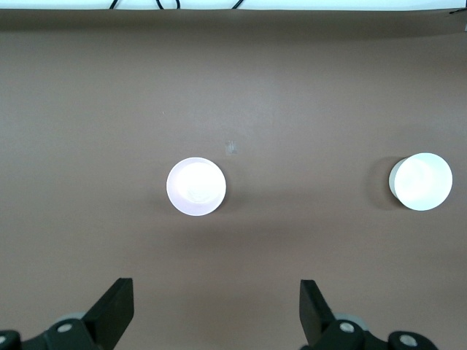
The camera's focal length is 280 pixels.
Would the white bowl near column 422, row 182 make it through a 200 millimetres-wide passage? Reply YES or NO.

YES

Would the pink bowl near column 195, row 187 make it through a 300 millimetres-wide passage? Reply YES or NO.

YES

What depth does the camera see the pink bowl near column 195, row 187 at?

607 millimetres

